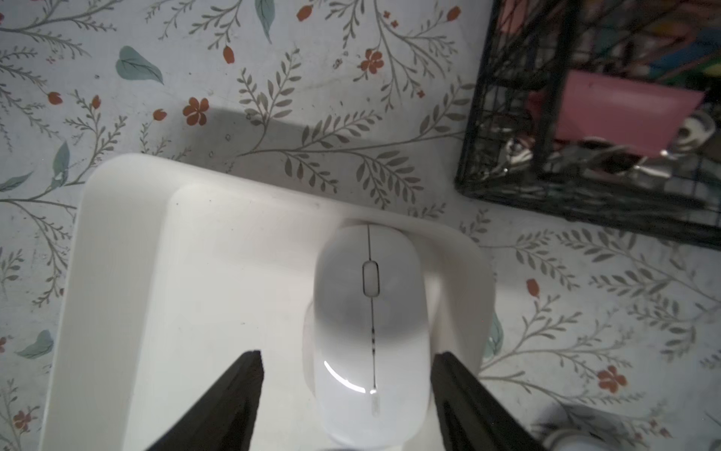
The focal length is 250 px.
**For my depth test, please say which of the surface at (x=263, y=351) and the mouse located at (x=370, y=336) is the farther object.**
The surface at (x=263, y=351).

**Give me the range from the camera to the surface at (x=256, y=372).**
0.089 m.

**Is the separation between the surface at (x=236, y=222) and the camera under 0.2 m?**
Yes.

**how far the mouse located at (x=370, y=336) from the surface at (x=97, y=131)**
0.198 m.

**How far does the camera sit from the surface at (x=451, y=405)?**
0.079 m.

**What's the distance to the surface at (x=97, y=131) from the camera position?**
0.155 m.

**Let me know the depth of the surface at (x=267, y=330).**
0.146 m.

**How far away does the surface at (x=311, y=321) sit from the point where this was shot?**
0.145 m.

